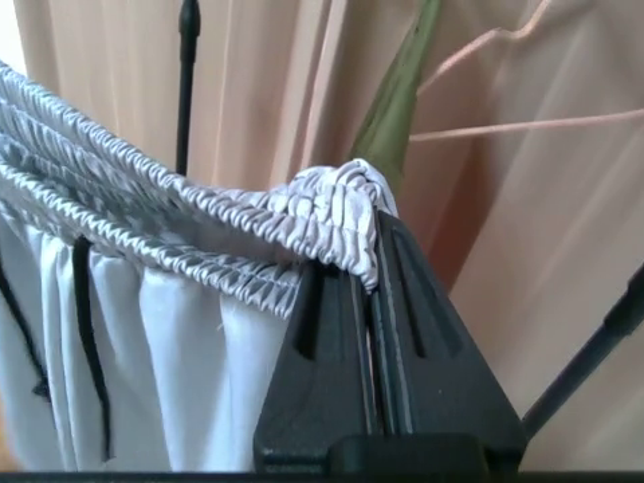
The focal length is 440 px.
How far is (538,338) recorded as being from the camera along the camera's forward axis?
714 mm

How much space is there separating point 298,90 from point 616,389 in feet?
2.361

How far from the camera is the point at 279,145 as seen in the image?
2.786 feet

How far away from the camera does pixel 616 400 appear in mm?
682

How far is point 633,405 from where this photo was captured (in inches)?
26.43

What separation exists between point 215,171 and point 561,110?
0.702m

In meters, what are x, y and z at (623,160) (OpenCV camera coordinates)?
(0.386, -0.104, 0.549)

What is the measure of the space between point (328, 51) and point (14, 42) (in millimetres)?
1038

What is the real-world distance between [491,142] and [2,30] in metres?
1.378

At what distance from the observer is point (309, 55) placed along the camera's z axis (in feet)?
2.416

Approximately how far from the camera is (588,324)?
0.656 m

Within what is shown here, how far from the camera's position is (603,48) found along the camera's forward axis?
0.515 metres

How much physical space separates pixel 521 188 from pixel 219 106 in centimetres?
60.7

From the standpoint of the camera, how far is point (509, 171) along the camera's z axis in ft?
2.085

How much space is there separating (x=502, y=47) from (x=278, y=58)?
36.1cm

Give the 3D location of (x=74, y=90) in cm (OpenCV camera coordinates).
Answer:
(-65.3, -39.8, 115.4)

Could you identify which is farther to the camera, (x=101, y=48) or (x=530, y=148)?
(x=101, y=48)

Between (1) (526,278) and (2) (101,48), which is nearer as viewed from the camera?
(1) (526,278)

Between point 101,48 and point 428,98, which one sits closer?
point 428,98

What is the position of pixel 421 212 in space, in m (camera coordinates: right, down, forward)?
(0.171, -0.049, 0.746)

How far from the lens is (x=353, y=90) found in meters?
0.732
